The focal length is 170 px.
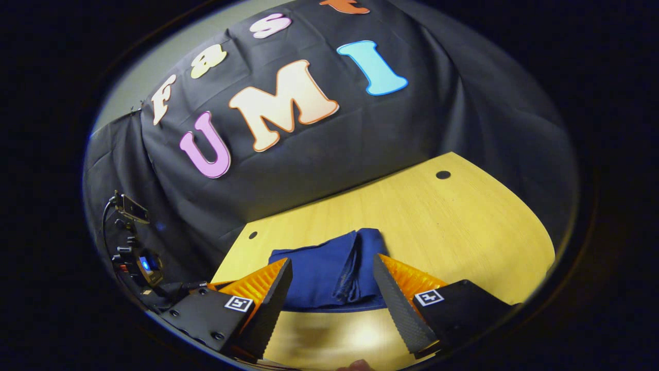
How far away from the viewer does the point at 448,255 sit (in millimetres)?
267

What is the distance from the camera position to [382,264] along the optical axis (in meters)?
0.129

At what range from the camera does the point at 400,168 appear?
2.151 ft

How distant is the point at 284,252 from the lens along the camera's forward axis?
48.4 centimetres

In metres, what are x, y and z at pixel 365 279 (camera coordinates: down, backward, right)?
(0.199, -0.277, 0.069)

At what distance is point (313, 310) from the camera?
28.3 cm

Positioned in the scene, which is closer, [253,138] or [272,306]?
[272,306]

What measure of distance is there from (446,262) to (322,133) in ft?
1.958

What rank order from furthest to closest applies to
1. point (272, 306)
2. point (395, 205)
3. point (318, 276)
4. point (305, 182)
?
point (305, 182), point (395, 205), point (318, 276), point (272, 306)

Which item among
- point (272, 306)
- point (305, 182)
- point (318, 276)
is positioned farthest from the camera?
point (305, 182)

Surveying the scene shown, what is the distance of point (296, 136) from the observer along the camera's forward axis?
0.589 meters

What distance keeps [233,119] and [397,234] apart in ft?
2.461

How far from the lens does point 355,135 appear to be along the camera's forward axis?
58.5cm

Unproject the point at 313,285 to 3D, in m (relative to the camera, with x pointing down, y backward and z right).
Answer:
(0.257, -0.328, -0.038)

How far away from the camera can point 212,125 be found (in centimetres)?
53.8

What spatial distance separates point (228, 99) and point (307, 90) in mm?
338

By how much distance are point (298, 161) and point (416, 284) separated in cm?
62.4

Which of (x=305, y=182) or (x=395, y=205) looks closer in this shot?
(x=395, y=205)

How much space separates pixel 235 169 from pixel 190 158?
0.295 m

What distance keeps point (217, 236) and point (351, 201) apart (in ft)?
3.044

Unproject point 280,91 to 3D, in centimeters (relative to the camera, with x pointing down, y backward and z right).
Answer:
(-41.5, -50.1, -18.7)

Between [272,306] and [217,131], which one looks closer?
[272,306]

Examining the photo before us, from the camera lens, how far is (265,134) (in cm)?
58.1
